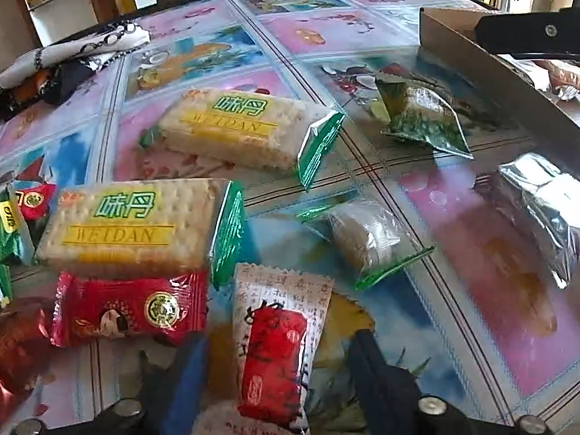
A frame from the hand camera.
If this photo were rotated a quarter turn clockwise, which part would the green foil snack packet at <422, 115> end up in, bottom or top?
bottom
Making a collage where they overlap and the real depth order is kept, which of the red packet at <270, 386> or the green foil snack packet at <422, 115> goes in front?
the red packet
Starting at the green foil snack packet at <422, 115> in the picture, which horizontal direction leads toward the red packet at <270, 386>, right or left?
left
